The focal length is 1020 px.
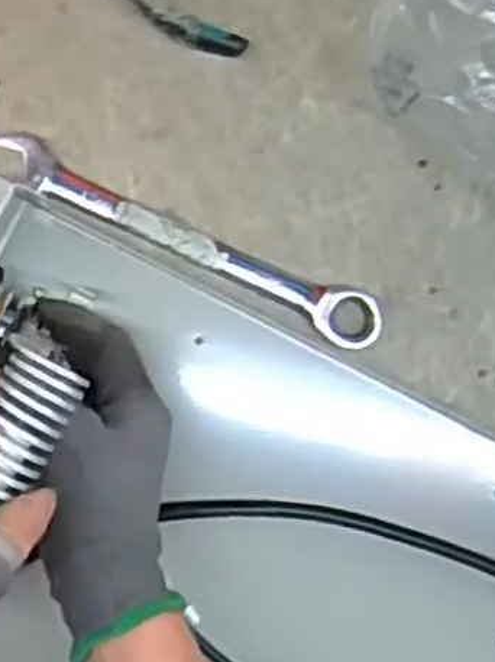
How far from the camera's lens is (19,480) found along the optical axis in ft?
1.280

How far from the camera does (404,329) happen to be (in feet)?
1.837

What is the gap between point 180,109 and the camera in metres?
0.529

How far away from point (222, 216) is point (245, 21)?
0.108 m

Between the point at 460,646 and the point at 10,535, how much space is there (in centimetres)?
28.1

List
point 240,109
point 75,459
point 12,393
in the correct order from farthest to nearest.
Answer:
point 240,109, point 75,459, point 12,393

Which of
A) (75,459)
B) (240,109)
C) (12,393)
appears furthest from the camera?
(240,109)

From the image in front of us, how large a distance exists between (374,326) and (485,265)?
0.072 meters

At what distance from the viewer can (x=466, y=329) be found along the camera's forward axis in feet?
1.833

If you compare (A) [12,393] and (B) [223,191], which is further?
(B) [223,191]

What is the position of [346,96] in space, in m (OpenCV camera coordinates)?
(0.054, -0.126, 0.544)

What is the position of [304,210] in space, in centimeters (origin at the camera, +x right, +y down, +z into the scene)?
(3.1, -6.5, 55.3)

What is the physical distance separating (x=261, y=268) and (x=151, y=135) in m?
0.091

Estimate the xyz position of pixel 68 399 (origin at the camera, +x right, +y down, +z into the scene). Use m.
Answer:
(-0.070, 0.026, 0.397)

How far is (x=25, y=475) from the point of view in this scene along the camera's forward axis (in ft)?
1.283

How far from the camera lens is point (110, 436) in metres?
0.449

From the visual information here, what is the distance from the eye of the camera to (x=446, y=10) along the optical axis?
0.549m

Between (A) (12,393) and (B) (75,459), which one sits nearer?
(A) (12,393)

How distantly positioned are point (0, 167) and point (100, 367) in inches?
4.93

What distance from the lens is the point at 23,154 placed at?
51.7 cm

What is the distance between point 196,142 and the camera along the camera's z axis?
0.531 m

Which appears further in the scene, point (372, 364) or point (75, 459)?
point (372, 364)

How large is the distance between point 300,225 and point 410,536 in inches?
6.90
